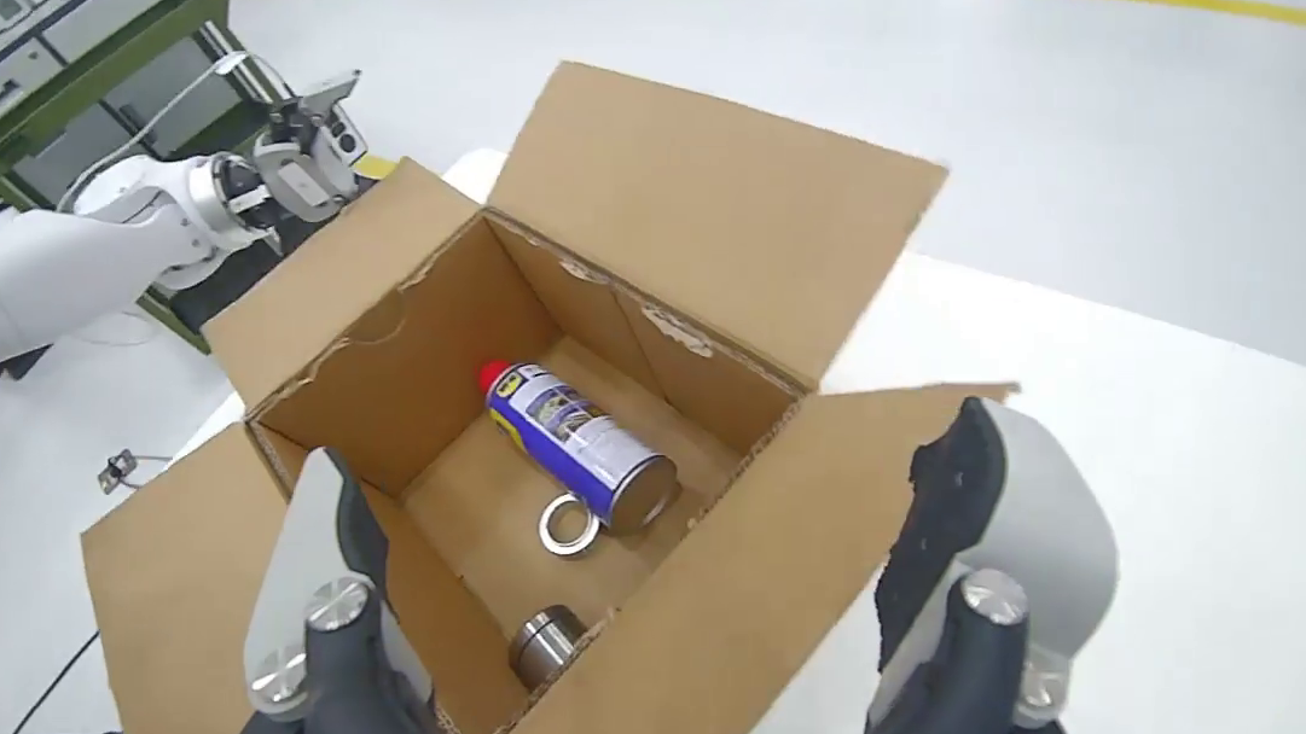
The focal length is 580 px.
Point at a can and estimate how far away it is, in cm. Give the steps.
Position in the image: (617, 477)
Edge pixels: (544, 468), (600, 409)
Span in pixels = √((600 − 544)² + (468 − 409)²) = 81 px
True span ≈ 5.9 cm
Depth = focal length × true span / span in pixels = 580 × 5.9 / 81 = 42.2 cm
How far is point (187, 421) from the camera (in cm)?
168.7
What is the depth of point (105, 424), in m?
1.79
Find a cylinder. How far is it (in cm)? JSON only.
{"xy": [547, 641], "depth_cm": 37.0}
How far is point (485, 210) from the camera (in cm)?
43.9
